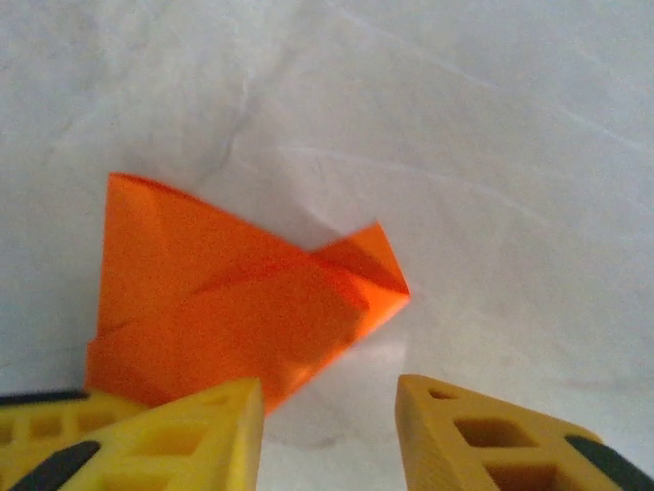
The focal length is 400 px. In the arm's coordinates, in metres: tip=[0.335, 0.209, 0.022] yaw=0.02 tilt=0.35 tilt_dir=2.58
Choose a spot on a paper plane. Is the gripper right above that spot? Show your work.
Paper plane: pixel (225, 297)
Going straight down, the gripper lands at: (342, 370)
Offset right in the picture: about -0.031 m
Offset up in the picture: about 0.019 m
Picture right, in the arm's axes = (cos(yaw), sin(yaw)) = (cos(0.02), sin(0.02)) = (1.000, 0.020)
Picture up, in the arm's axes = (-sin(yaw), cos(yaw)) = (-0.020, 1.000)
Move = offset right * picture right + offset up * picture up = -0.031 * (1.000, 0.020) + 0.019 * (-0.020, 1.000) = (-0.031, 0.018) m
New position = tip + move = (0.335, 0.209) + (-0.031, 0.018) = (0.304, 0.227) m
Distance to move = sqrt((-0.031)^2 + 0.018^2) = 0.036 m
Lined up (within 0.02 m)? 0.036 >= 0.02, so no
